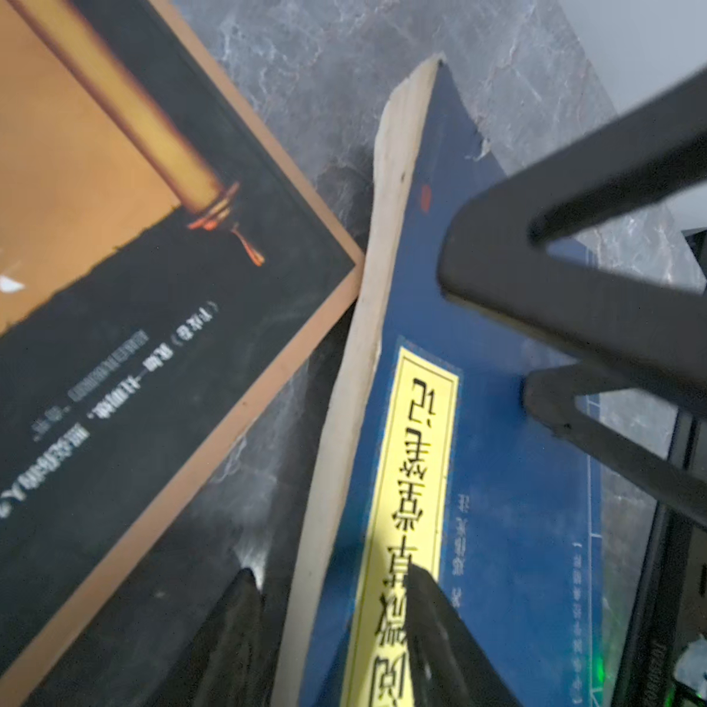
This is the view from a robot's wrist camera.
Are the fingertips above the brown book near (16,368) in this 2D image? No.
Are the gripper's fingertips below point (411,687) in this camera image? No.
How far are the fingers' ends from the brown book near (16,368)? 3.1 in.
